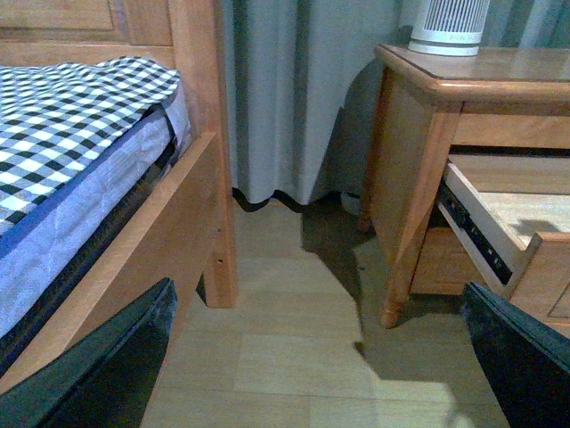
Which of the two, the nightstand at <419, 161> or the spot at <69, 135>, is further from the camera? Answer: The nightstand at <419, 161>.
Where along the depth axis is the spot at <305, 206>, counting from the camera? Answer: 1147 mm.
What's the distance between the spot at <305, 206> and the nightstand at <419, 161>? Answer: 644 mm.
Compared with the spot at <403, 79>, is the spot at <266, 119> closer to the camera? Answer: No.
Nearer to camera: the spot at <32, 290>, or the spot at <346, 216>? Answer: The spot at <32, 290>.
I'd like the distance from the camera to the spot at <93, 320>. Answer: 234 mm.
